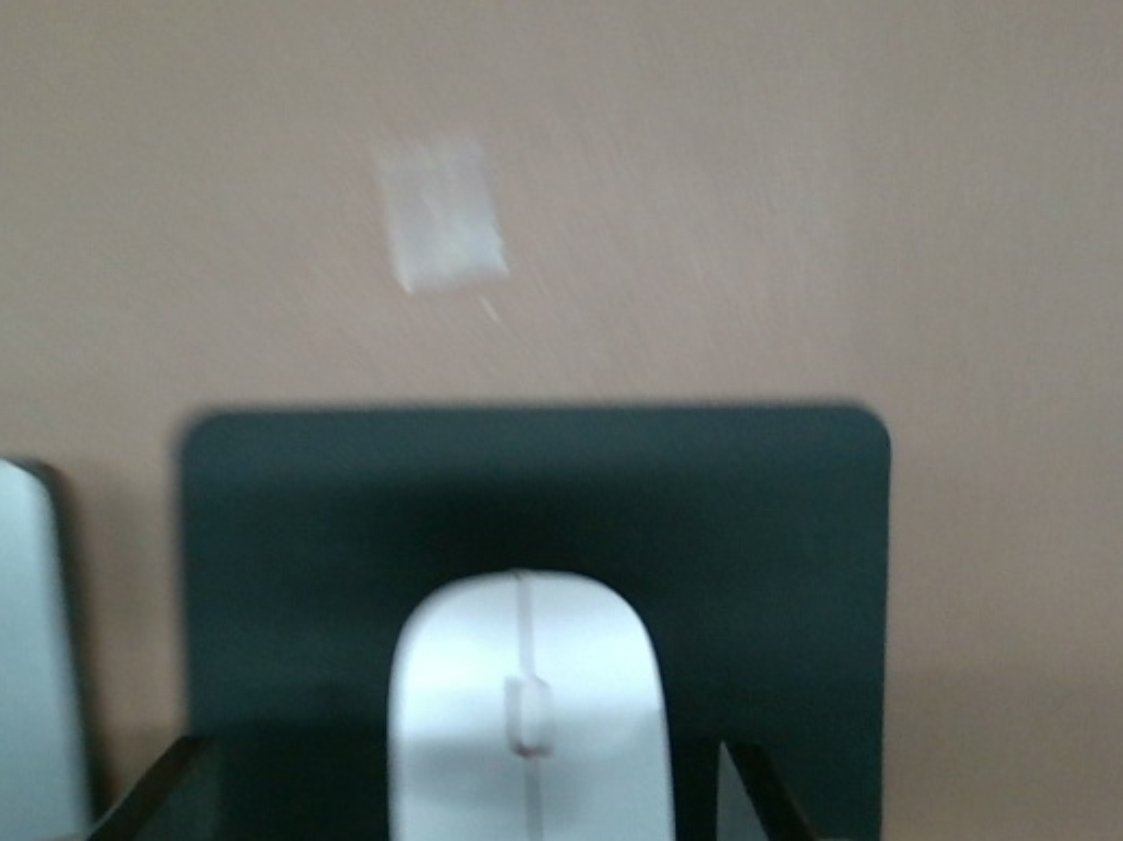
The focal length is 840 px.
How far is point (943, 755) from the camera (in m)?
0.202
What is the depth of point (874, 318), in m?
0.196
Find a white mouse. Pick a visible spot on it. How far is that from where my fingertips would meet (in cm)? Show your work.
Where the fingertips would meet: at (473, 760), depth ≈ 16.4 cm
White mouse: at (531, 792), depth ≈ 18.1 cm
Forward = object depth - fingertip depth = 18.1 - 16.4 = 1.7 cm
Right of the fingertips ≈ 1.1 cm
Down from the fingertips ≈ 1.3 cm
Distance = sqrt(forward^2 + right^2 + down^2) = sqrt(1.7^2 + 1.1^2 + 1.3^2) = 2.4 cm
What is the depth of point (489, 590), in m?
0.195
